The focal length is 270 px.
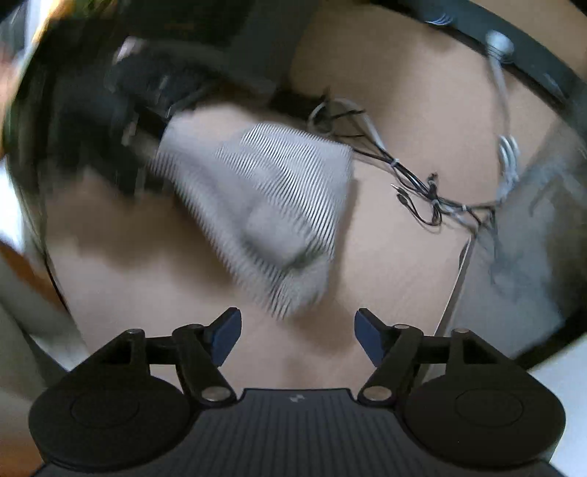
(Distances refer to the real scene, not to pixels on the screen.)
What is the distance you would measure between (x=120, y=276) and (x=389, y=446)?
0.785 ft

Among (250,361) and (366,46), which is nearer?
(250,361)

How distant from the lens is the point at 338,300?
263 mm

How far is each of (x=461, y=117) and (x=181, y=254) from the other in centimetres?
46.1

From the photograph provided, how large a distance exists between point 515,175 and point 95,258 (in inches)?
22.07

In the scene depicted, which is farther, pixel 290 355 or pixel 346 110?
pixel 346 110

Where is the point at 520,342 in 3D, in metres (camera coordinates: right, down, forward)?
(0.127, 0.053, 0.111)

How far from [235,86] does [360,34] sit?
0.901 ft

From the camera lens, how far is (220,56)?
13.71 inches

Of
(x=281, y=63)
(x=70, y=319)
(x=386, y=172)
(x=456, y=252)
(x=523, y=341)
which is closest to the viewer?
(x=523, y=341)

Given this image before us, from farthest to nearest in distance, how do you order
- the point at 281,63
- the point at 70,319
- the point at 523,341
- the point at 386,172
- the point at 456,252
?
1. the point at 386,172
2. the point at 456,252
3. the point at 281,63
4. the point at 70,319
5. the point at 523,341

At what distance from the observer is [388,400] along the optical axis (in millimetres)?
52

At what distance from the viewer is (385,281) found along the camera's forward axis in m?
0.299

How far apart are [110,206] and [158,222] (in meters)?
0.067

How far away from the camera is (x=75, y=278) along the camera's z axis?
0.611 feet

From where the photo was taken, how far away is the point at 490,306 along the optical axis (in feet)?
0.603

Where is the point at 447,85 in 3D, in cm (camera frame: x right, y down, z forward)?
(24.9, -27.4, 34.5)

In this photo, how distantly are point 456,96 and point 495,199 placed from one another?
186mm

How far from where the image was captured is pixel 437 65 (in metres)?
0.337

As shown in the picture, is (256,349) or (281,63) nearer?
(256,349)

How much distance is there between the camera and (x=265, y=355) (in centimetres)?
20.0

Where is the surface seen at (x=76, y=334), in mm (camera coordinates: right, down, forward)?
(-183, 70, 162)

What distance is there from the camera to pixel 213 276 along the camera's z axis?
231 millimetres
